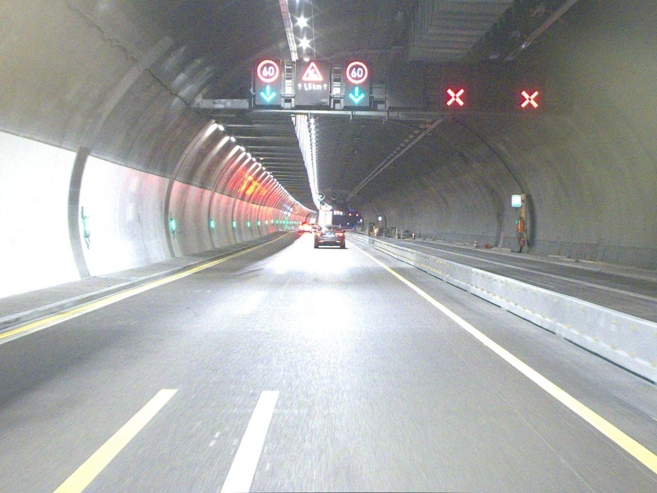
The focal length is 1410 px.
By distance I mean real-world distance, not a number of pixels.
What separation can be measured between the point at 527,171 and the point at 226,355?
190 feet

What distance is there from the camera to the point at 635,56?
125 ft

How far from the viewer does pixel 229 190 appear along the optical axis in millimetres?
75795

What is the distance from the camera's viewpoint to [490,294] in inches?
1151

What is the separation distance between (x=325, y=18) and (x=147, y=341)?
86.8 ft

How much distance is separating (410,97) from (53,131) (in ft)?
60.8

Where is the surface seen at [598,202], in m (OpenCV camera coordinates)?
(11.07, -1.79, 57.66)

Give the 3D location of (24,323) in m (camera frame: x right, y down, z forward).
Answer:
(-4.41, 1.11, 20.50)

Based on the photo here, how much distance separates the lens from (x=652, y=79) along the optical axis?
38.9 m

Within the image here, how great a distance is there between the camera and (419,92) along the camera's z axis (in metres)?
45.3

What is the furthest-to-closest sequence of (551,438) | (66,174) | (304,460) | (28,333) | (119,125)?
(119,125) > (66,174) > (28,333) > (551,438) > (304,460)

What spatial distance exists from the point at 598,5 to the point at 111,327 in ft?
65.3

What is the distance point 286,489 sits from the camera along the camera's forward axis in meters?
8.04

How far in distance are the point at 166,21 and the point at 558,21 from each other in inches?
502

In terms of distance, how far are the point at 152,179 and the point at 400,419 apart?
3468cm

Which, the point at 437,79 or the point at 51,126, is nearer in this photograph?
the point at 51,126

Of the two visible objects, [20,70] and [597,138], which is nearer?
[20,70]

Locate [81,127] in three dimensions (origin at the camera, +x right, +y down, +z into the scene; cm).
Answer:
(-548, -261, 3123)

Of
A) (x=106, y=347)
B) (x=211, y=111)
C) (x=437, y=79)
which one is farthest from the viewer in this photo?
(x=211, y=111)

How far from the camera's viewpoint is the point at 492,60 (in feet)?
152

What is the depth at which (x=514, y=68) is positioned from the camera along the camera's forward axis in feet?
148

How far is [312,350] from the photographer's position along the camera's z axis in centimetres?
1672

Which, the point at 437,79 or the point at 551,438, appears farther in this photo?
the point at 437,79
